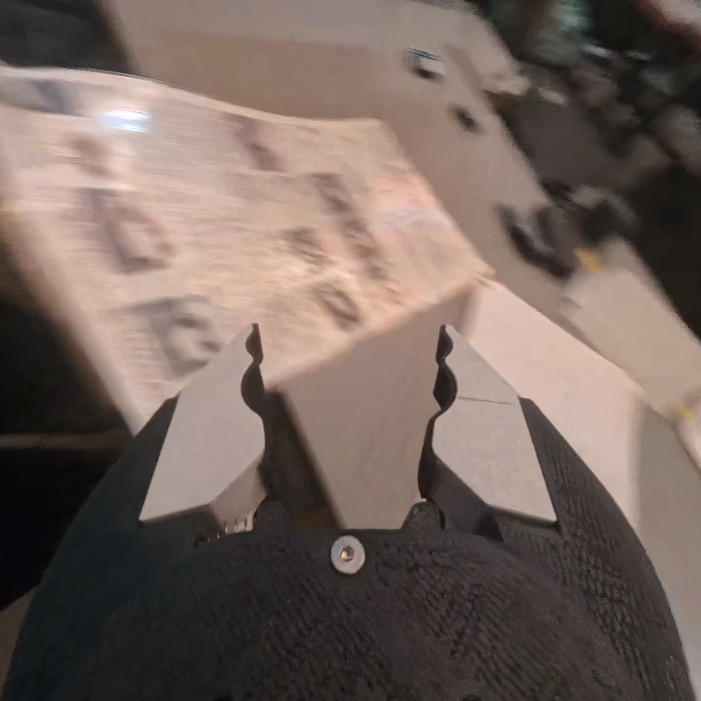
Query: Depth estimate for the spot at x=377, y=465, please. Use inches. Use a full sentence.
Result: The spot at x=377, y=465 has a depth from the camera of 11.2 in.
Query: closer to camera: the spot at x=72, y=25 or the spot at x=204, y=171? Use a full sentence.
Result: In the comparison between the spot at x=72, y=25 and the spot at x=204, y=171, the closer to the camera is the spot at x=204, y=171.
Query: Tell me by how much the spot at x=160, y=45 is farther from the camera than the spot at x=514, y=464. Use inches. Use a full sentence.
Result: Compared with the spot at x=514, y=464, the spot at x=160, y=45 is farther from the lens by 10.9 in.
